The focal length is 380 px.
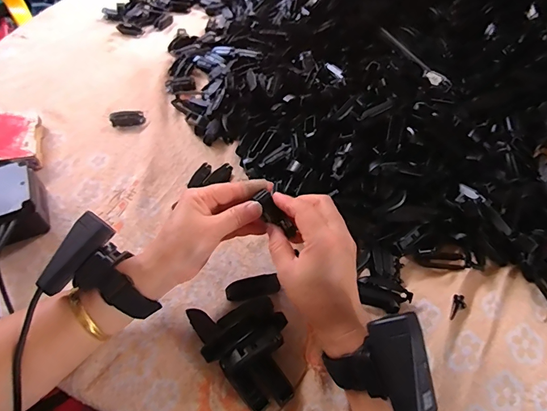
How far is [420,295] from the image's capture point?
15.46 inches

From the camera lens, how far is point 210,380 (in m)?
0.34

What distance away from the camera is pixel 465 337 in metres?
0.37

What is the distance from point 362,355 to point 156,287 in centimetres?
18.3

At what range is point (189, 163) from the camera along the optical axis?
0.52 metres

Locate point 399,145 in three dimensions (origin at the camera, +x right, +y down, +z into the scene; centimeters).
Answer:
(14.8, -7.0, 44.0)

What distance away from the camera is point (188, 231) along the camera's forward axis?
0.33 metres

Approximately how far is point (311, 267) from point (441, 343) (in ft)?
0.55

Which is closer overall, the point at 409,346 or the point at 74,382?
the point at 409,346

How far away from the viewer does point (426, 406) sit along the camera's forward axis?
0.26m

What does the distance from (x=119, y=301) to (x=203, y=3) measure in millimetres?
721

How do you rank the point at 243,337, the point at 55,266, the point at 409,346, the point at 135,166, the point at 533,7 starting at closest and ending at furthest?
the point at 409,346 → the point at 55,266 → the point at 243,337 → the point at 135,166 → the point at 533,7

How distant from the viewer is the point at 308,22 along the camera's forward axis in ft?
2.29

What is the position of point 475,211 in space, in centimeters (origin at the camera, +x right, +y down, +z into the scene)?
(22.5, 0.7, 42.0)

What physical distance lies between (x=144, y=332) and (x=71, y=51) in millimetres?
589

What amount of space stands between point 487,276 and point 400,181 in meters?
0.14

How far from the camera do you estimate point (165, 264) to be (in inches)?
12.96

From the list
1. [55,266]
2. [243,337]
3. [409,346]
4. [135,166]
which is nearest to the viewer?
[409,346]

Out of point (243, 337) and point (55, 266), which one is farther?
point (243, 337)

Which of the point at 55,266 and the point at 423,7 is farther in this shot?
the point at 423,7

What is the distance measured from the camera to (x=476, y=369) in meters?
0.36

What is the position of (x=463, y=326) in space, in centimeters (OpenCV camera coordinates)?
(19.3, 12.3, 38.2)

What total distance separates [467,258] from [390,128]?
0.17 meters
